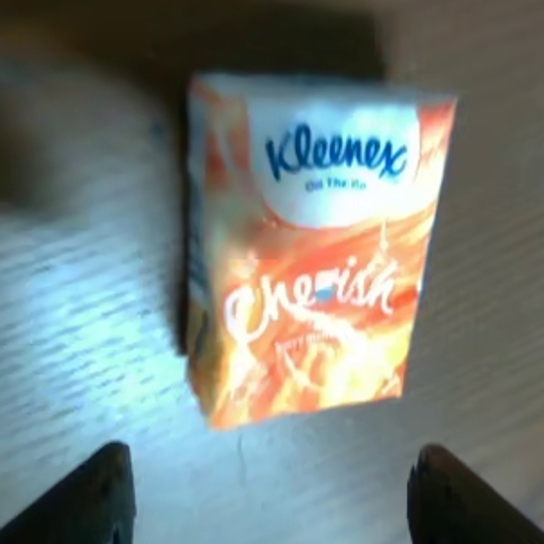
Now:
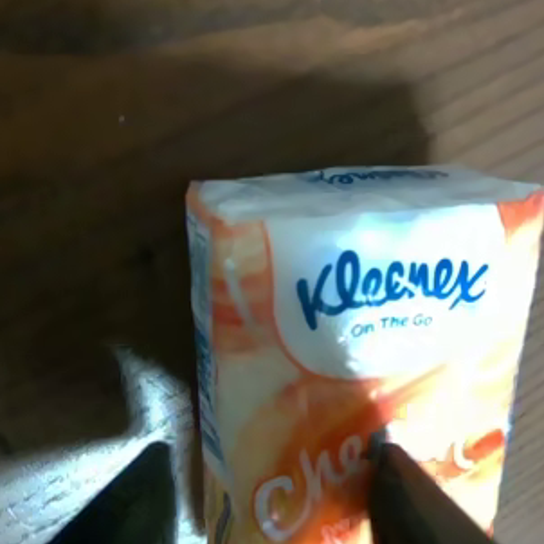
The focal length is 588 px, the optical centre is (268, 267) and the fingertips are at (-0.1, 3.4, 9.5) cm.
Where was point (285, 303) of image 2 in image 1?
[257, 158]
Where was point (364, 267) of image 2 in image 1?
[314, 137]
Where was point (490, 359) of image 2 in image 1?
[408, 226]
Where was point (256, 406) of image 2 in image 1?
[232, 234]
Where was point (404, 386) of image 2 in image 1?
[345, 240]
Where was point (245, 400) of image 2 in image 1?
[224, 229]
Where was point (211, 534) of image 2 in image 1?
[191, 350]
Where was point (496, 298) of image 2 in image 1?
[412, 175]
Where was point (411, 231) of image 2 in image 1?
[350, 115]
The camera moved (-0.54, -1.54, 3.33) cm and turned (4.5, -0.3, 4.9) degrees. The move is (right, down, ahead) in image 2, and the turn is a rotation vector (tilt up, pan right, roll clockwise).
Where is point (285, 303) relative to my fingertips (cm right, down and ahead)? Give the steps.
In image 1: (257, 158)
Lens distortion: small
Without the rotation = (257, 158) rotated by (-4.5, 0.3, -4.9) degrees = (253, 206)
Disparity in y = 206 - 303 = -97 px
Pixels from centre = 206 - 267 = -61 px
Depth = (focal length * move down - pixels from centre * move ahead) / disparity = (588 * (-1.54) - (-61) * 3.33) / (-97) = (-905.52 - (-203.13)) / (-97) = -702.39 / (-97) = 7.2 cm
Right of the camera = (x - centre x) * depth / focal length = (285 - 268) * 7.2 / 588 = 0.2 cm
Down from the camera = (y - centre y) * depth / focal length = (303 - 267) * 7.2 / 588 = 0.4 cm
From the fingertips = (right, down, depth) - fingertips = (0.2, 0.4, 7.2) - (-0.1, 3.4, 9.5) = (0.3, -3.0, -2.3) cm
Is that point where the fingertips would close? no
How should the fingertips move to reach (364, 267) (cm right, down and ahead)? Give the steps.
In image 1: (314, 137)
Lens distortion: small
Without the rotation = (314, 137) rotated by (-4.5, 0.3, -4.9) degrees = (307, 181)
Disparity in y = 181 - 267 = -86 px
Pixels from centre = 181 - 267 = -86 px
Depth = (focal length * move down - pixels from centre * move ahead) / disparity = (588 * (-1.54) - (-86) * 3.33) / (-86) = (-905.52 - (-286.38)) / (-86) = -619.14 / (-86) = 7.2 cm
Right of the camera = (x - centre x) * depth / focal length = (364 - 268) * 7.2 / 588 = 1.2 cm
Down from the camera = (y - centre y) * depth / focal length = (267 - 267) * 7.2 / 588 = 0.0 cm
From the fingertips = (right, down, depth) - fingertips = (1.2, 0.0, 7.2) - (-0.1, 3.4, 9.5) = (1.3, -3.4, -2.3) cm
Is that point where the fingertips would close? no
